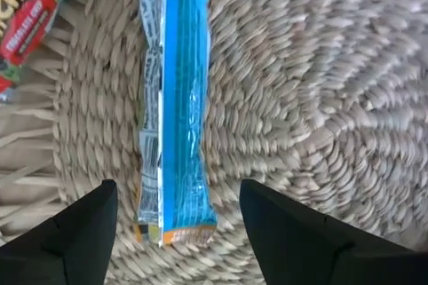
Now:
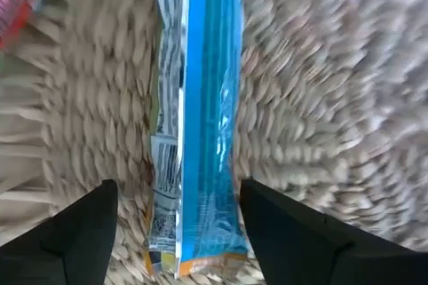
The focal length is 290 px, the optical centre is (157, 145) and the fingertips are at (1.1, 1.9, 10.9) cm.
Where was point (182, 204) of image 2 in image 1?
[163, 185]
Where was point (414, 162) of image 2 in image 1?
[352, 153]
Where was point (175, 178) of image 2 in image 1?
[157, 163]
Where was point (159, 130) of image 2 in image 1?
[145, 126]
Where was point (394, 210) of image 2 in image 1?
[339, 192]
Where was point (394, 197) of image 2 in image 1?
[338, 181]
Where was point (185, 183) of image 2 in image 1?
[164, 168]
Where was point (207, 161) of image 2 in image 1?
[180, 148]
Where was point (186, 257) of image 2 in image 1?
[167, 228]
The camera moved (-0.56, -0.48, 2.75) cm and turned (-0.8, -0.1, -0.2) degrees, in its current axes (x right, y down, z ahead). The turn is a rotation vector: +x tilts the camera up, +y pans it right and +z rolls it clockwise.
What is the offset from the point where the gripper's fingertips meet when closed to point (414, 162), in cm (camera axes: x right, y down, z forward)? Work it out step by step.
Same point in image 1: (352, 153)
Lens distortion: small
Corrected for the turn = (352, 153) rotated by (0.8, 0.1, 0.2) degrees = (353, 150)
Disparity in x = 353 - 414 = -61 px
Pixels from centre = 353 - 157 = 196 px
Depth = (focal length × move right - pixels from centre × move ahead) / disparity = (290 × (-0.56) - 196 × 2.75) / (-61) = (-162.4 - 539) / (-61) = -701.4 / (-61) = 11.5 cm
Right of the camera = (x - centre x) × depth / focal length = (414 - 157) × 11.5 / 290 = 10.2 cm
Down from the camera = (y - centre y) × depth / focal length = (162 - 145) × 11.5 / 290 = 0.7 cm
From the fingertips = (right, down, depth) - fingertips = (10.2, 0.7, 11.5) - (1.1, 1.9, 10.9) = (9.1, -1.2, 0.6) cm
Between the fingers? no
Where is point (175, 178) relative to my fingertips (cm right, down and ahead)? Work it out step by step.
Same point in image 1: (157, 163)
Lens distortion: small
Corrected for the turn = (157, 163) rotated by (0.8, 0.1, 0.2) degrees = (157, 159)
Disparity in y = 159 - 178 = -19 px
Pixels from centre = 159 - 145 = 14 px
Depth = (focal length × move down - pixels from centre × move ahead) / disparity = (290 × (-0.48) - 14 × 2.75) / (-19) = (-139.2 - 38.5) / (-19) = -177.7 / (-19) = 9.4 cm
Right of the camera = (x - centre x) × depth / focal length = (175 - 157) × 9.4 / 290 = 0.6 cm
Down from the camera = (y - centre y) × depth / focal length = (178 - 145) × 9.4 / 290 = 1.1 cm
From the fingertips = (right, down, depth) - fingertips = (0.6, 1.1, 9.4) - (1.1, 1.9, 10.9) = (-0.5, -0.8, -1.5) cm
Between the fingers? maybe
